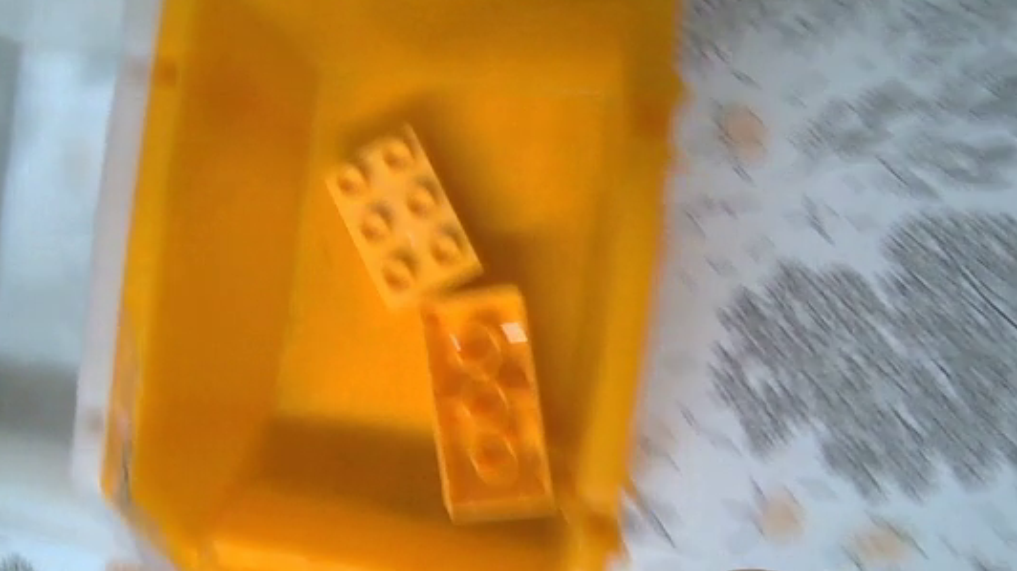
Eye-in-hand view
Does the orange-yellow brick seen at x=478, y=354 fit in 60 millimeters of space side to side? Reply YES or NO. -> YES
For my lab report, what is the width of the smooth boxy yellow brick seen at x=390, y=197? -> 30 millimeters
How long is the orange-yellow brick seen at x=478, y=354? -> 67 millimeters
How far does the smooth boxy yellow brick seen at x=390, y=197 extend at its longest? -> 47 millimeters
